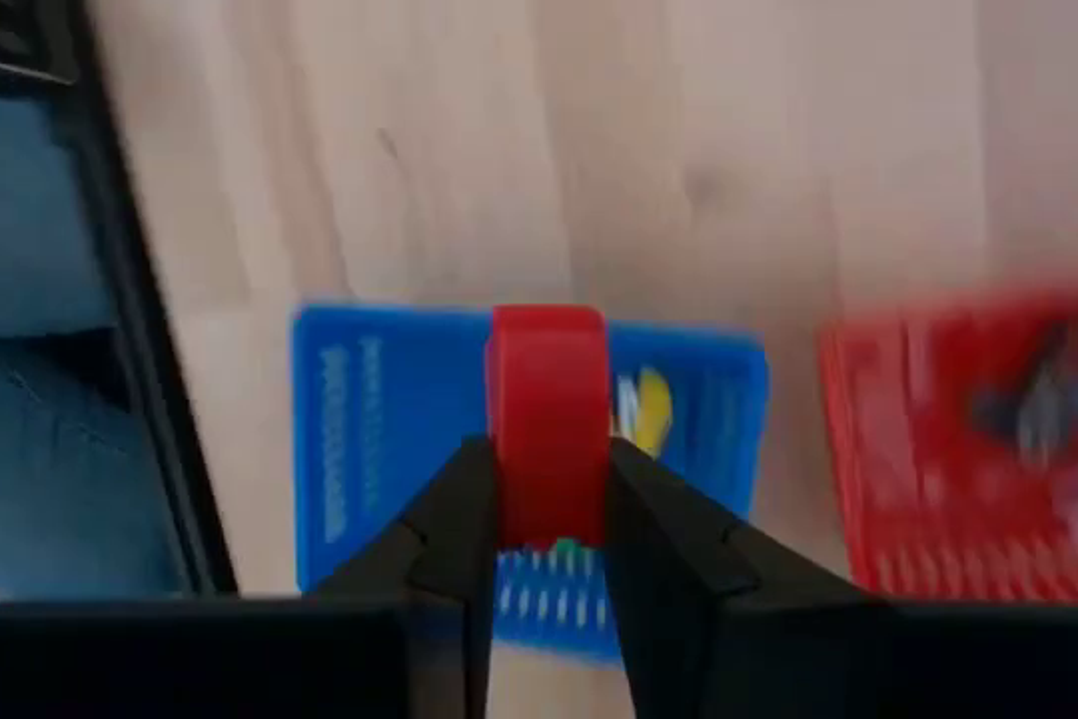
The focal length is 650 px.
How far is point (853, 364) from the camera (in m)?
0.23
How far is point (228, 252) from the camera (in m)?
0.28
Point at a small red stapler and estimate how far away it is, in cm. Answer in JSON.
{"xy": [549, 418], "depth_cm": 9.5}
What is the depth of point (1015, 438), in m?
0.22
